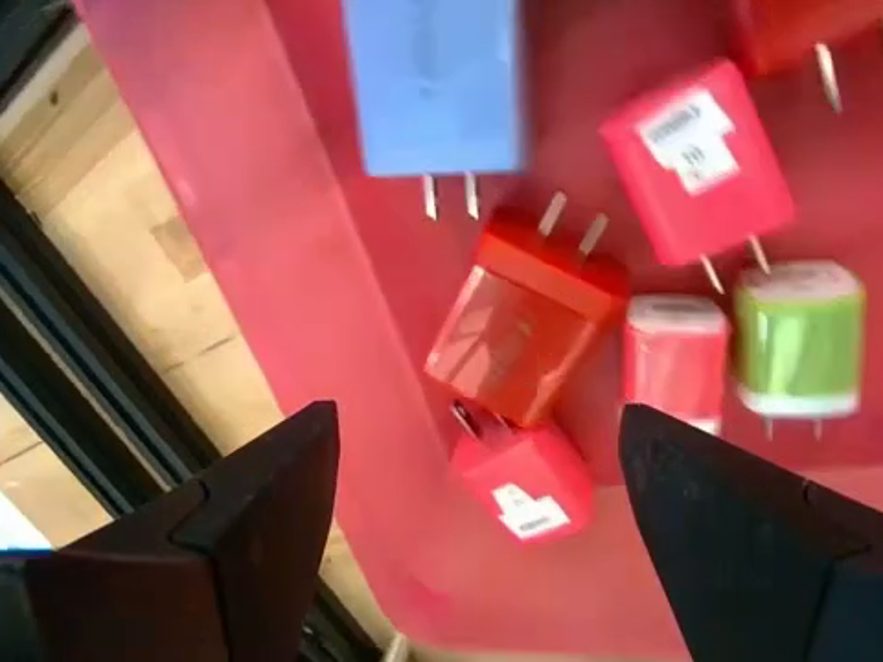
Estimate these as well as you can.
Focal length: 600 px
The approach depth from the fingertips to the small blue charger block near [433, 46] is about 0.069 m.
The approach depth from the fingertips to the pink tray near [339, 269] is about 0.109 m.
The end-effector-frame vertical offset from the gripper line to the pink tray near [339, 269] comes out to 0.006 m up.
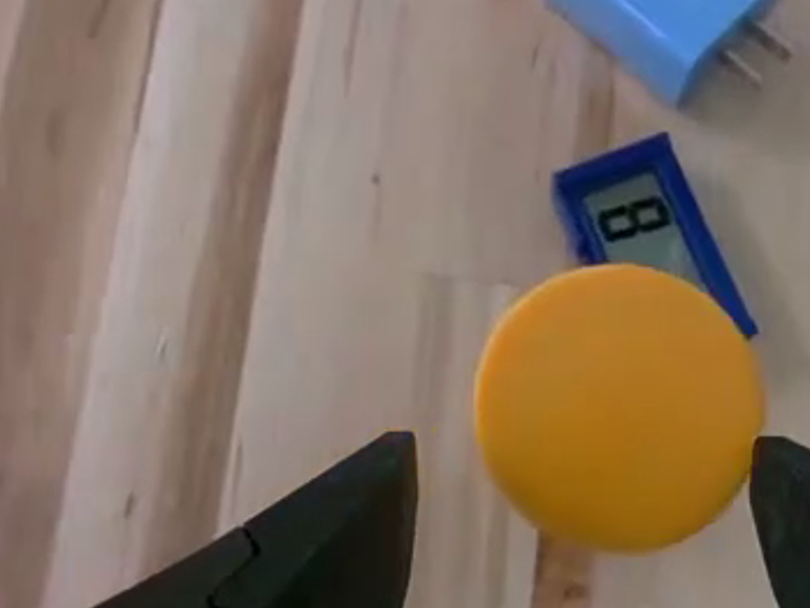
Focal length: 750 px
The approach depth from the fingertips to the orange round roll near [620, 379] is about 0.008 m.
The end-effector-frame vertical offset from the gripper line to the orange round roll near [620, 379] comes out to 0.013 m up.
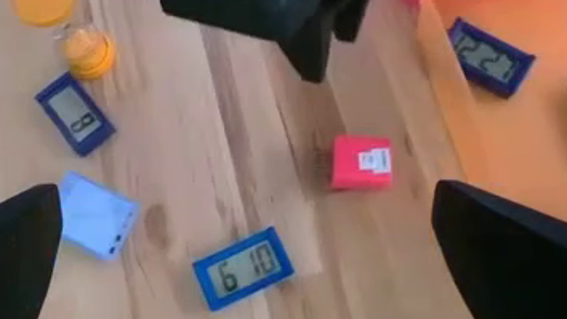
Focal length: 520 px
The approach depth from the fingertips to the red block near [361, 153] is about 0.221 m.
